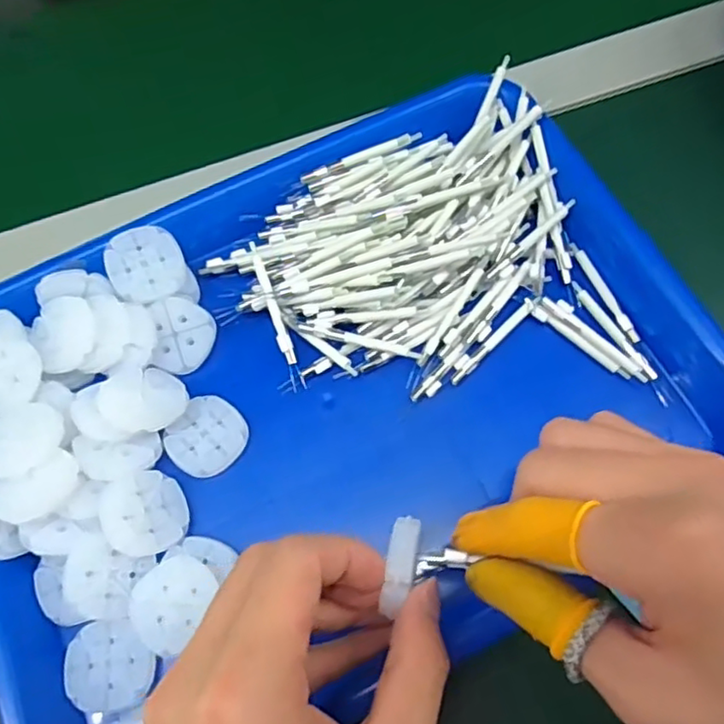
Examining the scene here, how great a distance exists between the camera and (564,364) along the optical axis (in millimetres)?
299

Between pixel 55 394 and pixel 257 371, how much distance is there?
0.091 metres

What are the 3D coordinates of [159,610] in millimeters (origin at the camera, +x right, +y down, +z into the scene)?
(-82, 100, 252)

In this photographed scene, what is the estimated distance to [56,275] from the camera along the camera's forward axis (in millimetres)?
295

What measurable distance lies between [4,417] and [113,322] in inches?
2.43

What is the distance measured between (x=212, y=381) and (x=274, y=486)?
0.058 m

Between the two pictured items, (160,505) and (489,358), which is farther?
(489,358)

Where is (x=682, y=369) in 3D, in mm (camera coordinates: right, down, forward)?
(148, 3, 288)

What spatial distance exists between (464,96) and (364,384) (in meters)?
0.164

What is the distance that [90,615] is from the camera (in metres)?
0.250

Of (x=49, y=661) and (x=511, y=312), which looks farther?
(x=511, y=312)

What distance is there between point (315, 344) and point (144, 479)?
0.318 ft

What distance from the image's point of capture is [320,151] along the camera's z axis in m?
0.336

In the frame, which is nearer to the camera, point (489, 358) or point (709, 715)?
point (709, 715)

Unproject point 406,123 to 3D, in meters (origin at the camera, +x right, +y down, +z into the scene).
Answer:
(0.024, -0.127, 0.340)

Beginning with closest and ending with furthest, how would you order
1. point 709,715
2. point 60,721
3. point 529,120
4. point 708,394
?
point 709,715, point 60,721, point 708,394, point 529,120

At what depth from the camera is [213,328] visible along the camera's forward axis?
30.7cm

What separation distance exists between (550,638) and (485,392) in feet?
0.409

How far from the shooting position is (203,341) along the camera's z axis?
1.001 feet

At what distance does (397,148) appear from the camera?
0.332 m

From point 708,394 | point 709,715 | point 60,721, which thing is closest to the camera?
point 709,715

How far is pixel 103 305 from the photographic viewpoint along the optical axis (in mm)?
295

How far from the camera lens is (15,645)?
24.6cm
